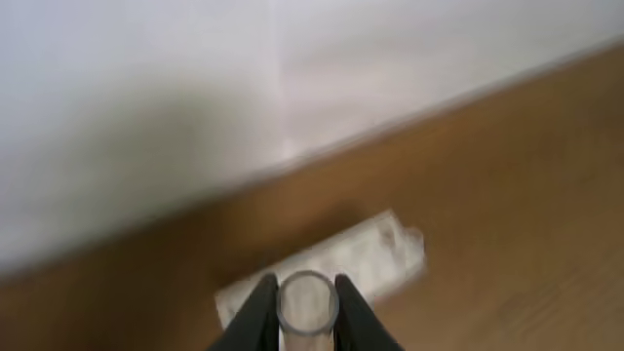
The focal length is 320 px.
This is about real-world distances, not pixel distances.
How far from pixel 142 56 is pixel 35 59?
0.062 m

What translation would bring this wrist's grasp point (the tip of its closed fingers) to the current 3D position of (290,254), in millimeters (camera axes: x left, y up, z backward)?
(18, -57, -278)

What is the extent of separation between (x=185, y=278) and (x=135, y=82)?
225mm

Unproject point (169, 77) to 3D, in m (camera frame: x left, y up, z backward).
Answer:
(0.107, 0.078, -0.249)

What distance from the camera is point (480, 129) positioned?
1.555 feet

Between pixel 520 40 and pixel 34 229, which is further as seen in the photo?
pixel 520 40

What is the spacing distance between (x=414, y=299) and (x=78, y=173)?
1.194 ft

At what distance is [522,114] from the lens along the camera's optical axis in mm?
489

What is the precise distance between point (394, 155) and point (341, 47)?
0.197 m

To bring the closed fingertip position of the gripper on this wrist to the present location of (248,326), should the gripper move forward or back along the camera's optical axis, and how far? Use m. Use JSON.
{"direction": "back", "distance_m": 0.029}

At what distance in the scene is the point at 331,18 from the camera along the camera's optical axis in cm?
27.1

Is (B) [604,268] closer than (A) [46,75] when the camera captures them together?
No

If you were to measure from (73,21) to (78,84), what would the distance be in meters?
0.046

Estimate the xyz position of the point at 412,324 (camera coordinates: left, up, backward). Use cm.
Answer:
(-11.6, -15.9, -33.8)

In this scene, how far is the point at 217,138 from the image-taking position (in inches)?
12.98

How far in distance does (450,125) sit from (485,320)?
0.893 feet

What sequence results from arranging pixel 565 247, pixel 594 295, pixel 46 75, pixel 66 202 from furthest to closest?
pixel 565 247
pixel 594 295
pixel 66 202
pixel 46 75

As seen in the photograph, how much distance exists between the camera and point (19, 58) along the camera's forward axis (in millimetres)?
194

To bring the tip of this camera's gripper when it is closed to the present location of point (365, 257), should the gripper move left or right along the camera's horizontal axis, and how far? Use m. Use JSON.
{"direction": "right", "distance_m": 0.054}

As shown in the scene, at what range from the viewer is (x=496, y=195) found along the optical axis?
417 millimetres

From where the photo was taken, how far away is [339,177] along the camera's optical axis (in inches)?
16.92

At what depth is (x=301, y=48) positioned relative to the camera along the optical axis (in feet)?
0.927

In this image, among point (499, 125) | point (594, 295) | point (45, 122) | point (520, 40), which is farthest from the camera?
point (499, 125)

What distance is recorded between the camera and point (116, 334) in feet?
1.092

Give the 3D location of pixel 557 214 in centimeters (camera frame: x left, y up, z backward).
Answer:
(-32.4, -5.0, -40.2)

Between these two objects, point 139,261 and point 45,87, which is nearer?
point 45,87

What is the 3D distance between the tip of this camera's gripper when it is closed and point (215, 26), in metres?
0.210
